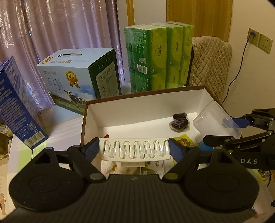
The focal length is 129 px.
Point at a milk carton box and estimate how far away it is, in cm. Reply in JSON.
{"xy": [77, 82], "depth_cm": 31.3}
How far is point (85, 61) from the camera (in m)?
0.29
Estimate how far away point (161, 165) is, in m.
0.27
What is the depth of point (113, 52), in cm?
33.8
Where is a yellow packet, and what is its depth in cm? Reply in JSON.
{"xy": [183, 140], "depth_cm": 33.4}
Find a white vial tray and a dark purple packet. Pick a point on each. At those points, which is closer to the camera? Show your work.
White vial tray: at (135, 150), depth ≈ 13.2 cm
Dark purple packet: at (179, 120), depth ≈ 36.3 cm
Compare the depths: 13.2 < 36.3
Closer to the camera: white vial tray
